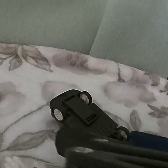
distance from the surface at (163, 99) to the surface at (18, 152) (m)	0.188
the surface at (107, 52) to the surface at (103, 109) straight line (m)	0.068
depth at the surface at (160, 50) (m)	0.213
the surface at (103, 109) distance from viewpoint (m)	0.201
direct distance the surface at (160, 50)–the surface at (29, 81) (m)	0.151
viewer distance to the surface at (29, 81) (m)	0.211
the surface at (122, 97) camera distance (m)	0.223
